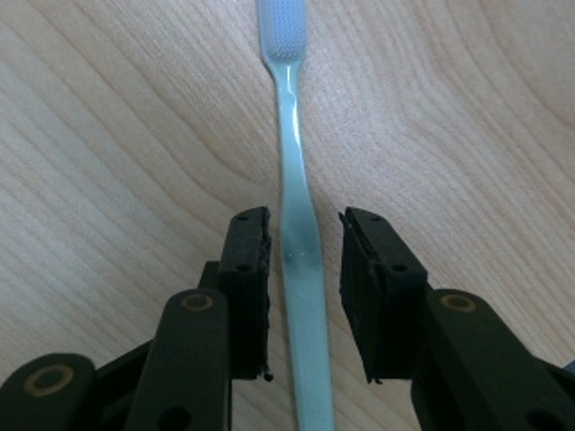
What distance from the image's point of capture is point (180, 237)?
124mm

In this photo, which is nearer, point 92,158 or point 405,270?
point 405,270

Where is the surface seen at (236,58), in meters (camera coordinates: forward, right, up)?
(0.112, -0.015, 0.046)

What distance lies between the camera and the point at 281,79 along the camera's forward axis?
112 millimetres

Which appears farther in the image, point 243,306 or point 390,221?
point 390,221

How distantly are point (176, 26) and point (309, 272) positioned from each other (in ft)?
0.27

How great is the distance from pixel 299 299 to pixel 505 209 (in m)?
0.08

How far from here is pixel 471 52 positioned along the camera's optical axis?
0.12 m

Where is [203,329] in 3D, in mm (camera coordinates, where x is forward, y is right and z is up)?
(63, -14, -19)

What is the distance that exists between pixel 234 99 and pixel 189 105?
13mm

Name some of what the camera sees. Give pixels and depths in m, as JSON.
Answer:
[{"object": "pale blue-green toothbrush", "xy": [299, 223], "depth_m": 0.123}]

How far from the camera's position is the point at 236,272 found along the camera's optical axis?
0.07 metres

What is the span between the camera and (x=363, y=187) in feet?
0.42

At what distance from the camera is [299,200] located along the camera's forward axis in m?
0.12

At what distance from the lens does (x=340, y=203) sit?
12.7 cm

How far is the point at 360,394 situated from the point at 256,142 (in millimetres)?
100

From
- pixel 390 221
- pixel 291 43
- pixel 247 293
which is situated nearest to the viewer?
pixel 247 293

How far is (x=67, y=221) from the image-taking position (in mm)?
119
